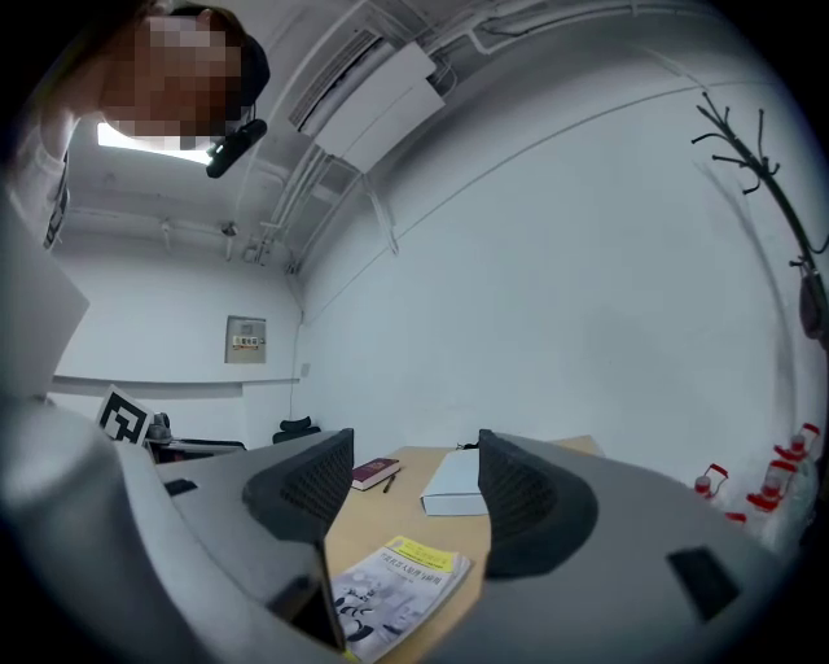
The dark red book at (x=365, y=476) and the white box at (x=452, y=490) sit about 401 millimeters from each other.
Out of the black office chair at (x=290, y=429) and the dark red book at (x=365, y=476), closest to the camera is the dark red book.
